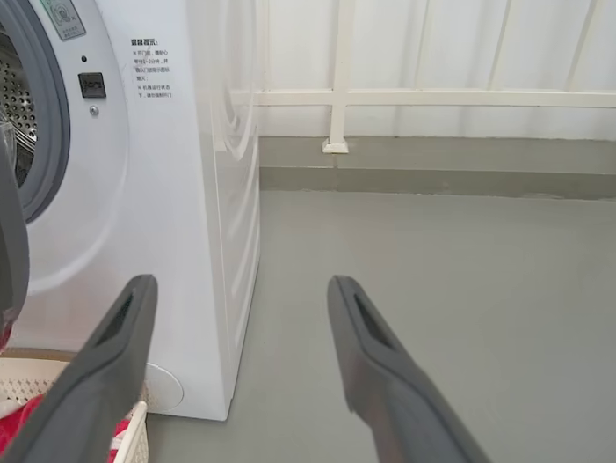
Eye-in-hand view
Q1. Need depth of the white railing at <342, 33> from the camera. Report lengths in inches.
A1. 41.0

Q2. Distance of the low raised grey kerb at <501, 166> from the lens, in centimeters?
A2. 122.8

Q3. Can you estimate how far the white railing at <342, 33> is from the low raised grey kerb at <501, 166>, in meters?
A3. 0.547

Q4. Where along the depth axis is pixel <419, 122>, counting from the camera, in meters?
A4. 1.326

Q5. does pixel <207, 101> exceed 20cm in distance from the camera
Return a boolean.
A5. True

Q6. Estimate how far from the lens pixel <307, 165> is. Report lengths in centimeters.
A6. 113.6

